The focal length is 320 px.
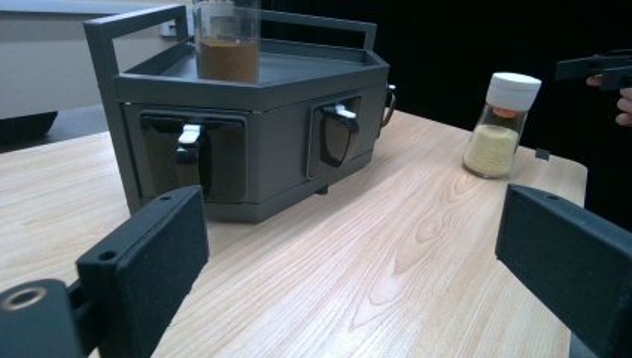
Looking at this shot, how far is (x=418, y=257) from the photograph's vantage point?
34.9 centimetres

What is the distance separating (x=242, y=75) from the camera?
0.340m

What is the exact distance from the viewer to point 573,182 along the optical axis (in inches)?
22.07

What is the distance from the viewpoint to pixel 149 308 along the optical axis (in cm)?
6.8

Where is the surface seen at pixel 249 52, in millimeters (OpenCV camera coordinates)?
(-69, -131, 335)

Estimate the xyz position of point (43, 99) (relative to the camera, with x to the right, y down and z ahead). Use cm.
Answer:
(-116.0, -34.2, 136.9)

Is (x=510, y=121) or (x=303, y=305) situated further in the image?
(x=510, y=121)

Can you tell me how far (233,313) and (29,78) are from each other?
1.603 metres

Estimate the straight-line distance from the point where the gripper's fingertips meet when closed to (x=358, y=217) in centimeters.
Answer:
30.2

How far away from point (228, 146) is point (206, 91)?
0.056m

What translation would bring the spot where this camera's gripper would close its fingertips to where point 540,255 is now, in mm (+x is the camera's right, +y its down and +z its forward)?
(48, 12, -31)

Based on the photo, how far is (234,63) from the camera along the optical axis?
329mm

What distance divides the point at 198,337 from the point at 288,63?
402mm

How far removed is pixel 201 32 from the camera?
1.038ft

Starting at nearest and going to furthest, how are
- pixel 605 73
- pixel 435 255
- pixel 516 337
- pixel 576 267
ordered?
1. pixel 576 267
2. pixel 516 337
3. pixel 435 255
4. pixel 605 73

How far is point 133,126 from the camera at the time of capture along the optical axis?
1.003 feet

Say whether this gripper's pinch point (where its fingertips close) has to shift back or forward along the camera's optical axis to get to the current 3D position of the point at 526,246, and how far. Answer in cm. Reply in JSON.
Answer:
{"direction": "back", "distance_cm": 2.7}

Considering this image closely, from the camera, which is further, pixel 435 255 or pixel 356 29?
pixel 356 29

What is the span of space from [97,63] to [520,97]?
1.741 ft

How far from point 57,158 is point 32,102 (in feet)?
3.993

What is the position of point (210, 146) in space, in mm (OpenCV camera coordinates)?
(-104, -32, 321)

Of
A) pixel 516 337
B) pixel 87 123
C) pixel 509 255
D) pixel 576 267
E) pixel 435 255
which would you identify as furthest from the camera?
pixel 87 123

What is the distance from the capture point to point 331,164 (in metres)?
0.423

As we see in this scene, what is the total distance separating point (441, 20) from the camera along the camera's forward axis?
0.937 m

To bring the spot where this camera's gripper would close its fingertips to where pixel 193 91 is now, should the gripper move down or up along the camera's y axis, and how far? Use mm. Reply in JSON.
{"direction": "up", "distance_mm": 88}

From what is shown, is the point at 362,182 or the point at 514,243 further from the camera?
the point at 362,182

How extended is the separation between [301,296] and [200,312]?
86mm
